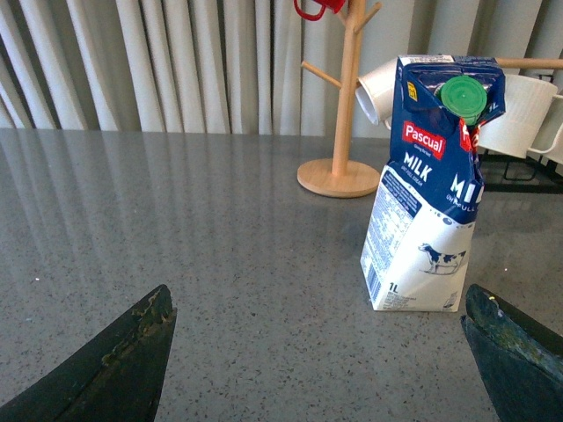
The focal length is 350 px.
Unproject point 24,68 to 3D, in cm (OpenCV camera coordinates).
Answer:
(-49.8, -28.7, 67.3)

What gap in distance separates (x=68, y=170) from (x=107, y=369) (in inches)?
23.07

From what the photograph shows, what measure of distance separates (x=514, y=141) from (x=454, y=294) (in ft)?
0.965

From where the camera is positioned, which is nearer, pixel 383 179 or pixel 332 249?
pixel 383 179

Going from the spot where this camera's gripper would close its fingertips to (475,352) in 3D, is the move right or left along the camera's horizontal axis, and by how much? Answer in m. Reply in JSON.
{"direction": "right", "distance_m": 0.043}

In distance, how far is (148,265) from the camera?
13.77 inches

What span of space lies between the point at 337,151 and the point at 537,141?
269mm

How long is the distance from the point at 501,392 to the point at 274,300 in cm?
23.9

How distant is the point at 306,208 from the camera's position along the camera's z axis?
0.465 m

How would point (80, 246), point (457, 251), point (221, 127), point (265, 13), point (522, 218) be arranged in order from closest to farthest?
point (457, 251)
point (80, 246)
point (522, 218)
point (265, 13)
point (221, 127)

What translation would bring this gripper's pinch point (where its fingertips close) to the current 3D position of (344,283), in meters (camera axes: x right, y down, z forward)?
(0.051, 0.043, 0.234)

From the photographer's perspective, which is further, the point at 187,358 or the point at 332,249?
the point at 332,249

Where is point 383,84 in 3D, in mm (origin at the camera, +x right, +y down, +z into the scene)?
(130, -168, 445)

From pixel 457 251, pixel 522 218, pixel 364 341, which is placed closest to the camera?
pixel 457 251

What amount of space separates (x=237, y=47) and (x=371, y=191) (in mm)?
377

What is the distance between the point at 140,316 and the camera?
0.266ft

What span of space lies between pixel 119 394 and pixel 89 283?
291mm

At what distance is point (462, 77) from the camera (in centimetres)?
22.8

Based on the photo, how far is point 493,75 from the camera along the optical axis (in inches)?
9.22

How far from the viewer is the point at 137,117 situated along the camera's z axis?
752 mm

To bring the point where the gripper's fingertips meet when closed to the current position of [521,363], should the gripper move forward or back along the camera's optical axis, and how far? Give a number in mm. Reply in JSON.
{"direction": "back", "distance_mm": 24}

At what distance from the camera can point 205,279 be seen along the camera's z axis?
33.5 centimetres

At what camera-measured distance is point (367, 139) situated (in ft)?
2.444

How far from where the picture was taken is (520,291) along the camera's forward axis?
0.333 meters

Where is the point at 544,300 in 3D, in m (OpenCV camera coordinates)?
(0.245, 0.078, 0.324)

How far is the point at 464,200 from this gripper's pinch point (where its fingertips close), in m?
0.162
